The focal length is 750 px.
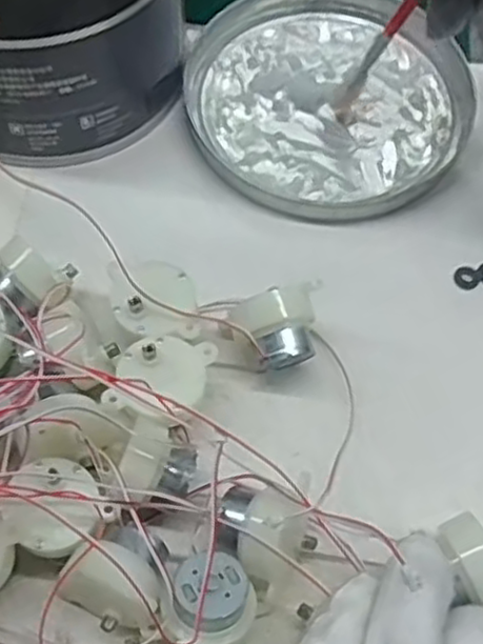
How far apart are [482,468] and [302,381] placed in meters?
0.077

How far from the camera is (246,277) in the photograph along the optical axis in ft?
1.062

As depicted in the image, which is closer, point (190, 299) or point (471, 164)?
point (190, 299)

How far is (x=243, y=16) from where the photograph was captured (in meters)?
0.393

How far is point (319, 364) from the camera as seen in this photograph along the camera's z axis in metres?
0.304

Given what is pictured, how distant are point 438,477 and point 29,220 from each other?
0.202 meters

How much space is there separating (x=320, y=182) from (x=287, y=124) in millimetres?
36

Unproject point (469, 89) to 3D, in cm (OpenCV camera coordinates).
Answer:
(10.5, -10.3, 37.0)

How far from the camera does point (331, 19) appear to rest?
399 mm

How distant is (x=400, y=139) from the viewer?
1.199ft

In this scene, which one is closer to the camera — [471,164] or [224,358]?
[224,358]

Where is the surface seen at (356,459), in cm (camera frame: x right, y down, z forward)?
(4.4, 5.4, 28.3)

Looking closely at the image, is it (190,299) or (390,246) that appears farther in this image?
(390,246)

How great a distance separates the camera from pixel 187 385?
10.71 inches

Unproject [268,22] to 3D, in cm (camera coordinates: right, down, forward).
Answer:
(1.3, -14.2, 39.8)

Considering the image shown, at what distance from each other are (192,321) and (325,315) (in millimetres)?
62

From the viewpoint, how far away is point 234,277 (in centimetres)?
32.4

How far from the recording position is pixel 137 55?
349 millimetres

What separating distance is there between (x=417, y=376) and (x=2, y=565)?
17.3 cm

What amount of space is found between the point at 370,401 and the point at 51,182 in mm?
168

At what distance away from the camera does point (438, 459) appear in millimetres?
285
